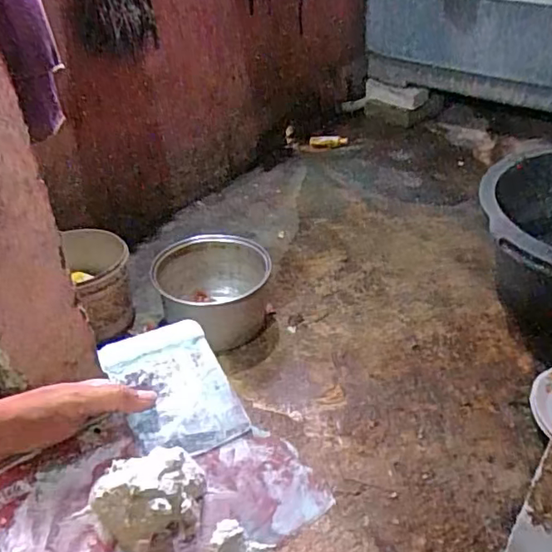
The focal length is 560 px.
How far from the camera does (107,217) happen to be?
1.671 m

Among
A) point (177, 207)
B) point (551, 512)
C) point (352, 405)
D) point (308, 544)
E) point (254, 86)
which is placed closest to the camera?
point (551, 512)

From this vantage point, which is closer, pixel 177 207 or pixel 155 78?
pixel 155 78

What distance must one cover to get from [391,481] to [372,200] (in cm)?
92.8

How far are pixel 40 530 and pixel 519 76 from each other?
6.260 ft

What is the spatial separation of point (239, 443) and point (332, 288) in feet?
3.133

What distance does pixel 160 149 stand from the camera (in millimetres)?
1555

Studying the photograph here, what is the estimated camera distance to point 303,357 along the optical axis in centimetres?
115.5

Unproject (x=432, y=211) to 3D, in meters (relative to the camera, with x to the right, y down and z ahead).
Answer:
(0.453, -0.186, 1.626)

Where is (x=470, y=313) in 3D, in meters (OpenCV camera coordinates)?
(0.433, 0.084, 1.253)

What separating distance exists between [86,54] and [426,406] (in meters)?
1.075

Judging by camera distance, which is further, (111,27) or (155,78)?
(155,78)

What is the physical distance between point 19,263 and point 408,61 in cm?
161.7

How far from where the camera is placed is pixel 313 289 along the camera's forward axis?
1332mm

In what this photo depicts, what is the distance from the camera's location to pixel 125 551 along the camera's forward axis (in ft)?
1.103

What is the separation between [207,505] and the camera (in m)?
0.367

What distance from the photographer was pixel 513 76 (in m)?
1.813

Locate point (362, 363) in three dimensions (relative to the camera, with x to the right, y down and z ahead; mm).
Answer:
(173, 176, 1130)

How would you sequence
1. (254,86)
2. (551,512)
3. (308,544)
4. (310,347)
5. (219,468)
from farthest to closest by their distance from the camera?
(254,86), (310,347), (308,544), (219,468), (551,512)

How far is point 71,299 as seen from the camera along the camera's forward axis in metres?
0.838

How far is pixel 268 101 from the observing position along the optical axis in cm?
204.7

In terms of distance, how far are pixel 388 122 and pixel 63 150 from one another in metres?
1.185
